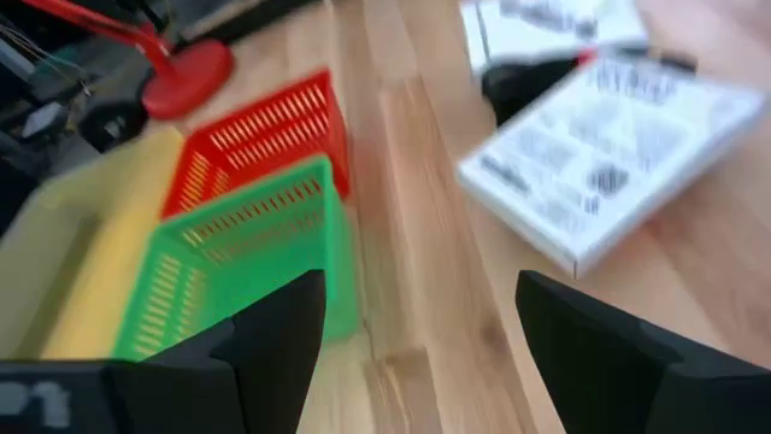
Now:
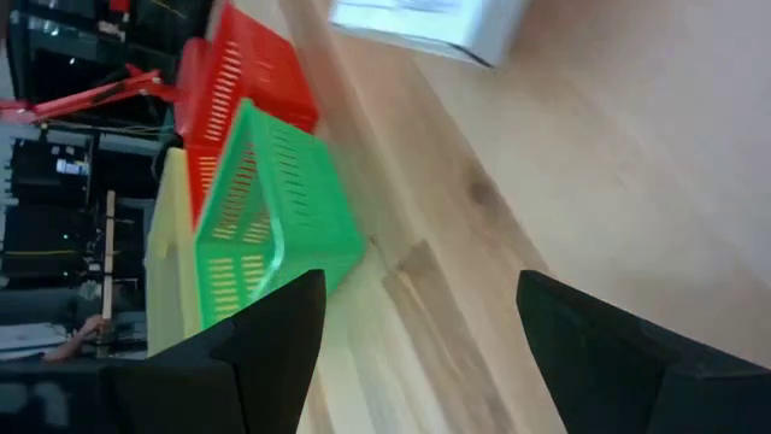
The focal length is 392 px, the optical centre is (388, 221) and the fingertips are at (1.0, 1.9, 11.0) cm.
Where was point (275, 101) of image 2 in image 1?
[338, 169]
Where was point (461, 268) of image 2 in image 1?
[455, 387]
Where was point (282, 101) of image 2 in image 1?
[339, 171]
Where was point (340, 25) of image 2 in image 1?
[463, 177]
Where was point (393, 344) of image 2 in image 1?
[350, 427]
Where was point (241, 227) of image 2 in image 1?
[212, 241]
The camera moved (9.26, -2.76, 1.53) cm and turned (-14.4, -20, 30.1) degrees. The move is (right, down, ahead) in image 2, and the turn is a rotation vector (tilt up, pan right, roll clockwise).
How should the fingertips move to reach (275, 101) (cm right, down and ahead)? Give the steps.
In image 1: (338, 169)
Lens distortion: small
With the camera's turn undone = (338, 169) rotated by (14.4, 20, -30.1) degrees = (424, 65)
Shift in x = 424 - 275 = 149 px
Pixels from centre = 424 - 388 = 36 px
Depth = (focal length * move right - pixels from centre * move ahead) / shift = (392 * 9.26 - 36 * 1.53) / 149 = (3629.92 - 55.08) / 149 = 3574.84 / 149 = 24.0 cm
Right of the camera = (x - centre x) * depth / focal length = (275 - 388) * 24.0 / 392 = -6.9 cm
Down from the camera = (y - centre y) * depth / focal length = (101 - 221) * 24.0 / 392 = -7.3 cm
Offset = (right, down, depth) - fingertips = (-6.9, -7.3, 24.0) - (1.0, 1.9, 11.0) = (-7.9, -9.2, 13.0) cm
Between the fingers? no
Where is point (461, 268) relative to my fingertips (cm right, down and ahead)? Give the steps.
In image 1: (455, 387)
Lens distortion: small
With the camera's turn undone = (455, 387) rotated by (14.4, 20, -30.1) degrees = (657, 203)
Shift in x = 657 - 461 = 196 px
Pixels from centre = 657 - 388 = 269 px
Depth = (focal length * move right - pixels from centre * move ahead) / shift = (392 * 9.26 - 269 * 1.53) / 196 = (3629.92 - 411.57) / 196 = 3218.35 / 196 = 16.4 cm
Right of the camera = (x - centre x) * depth / focal length = (461 - 388) * 16.4 / 392 = 3.1 cm
Down from the camera = (y - centre y) * depth / focal length = (268 - 221) * 16.4 / 392 = 2.0 cm
Offset = (right, down, depth) - fingertips = (3.1, 2.0, 16.4) - (1.0, 1.9, 11.0) = (2.1, 0.1, 5.4) cm
Between the fingers? no
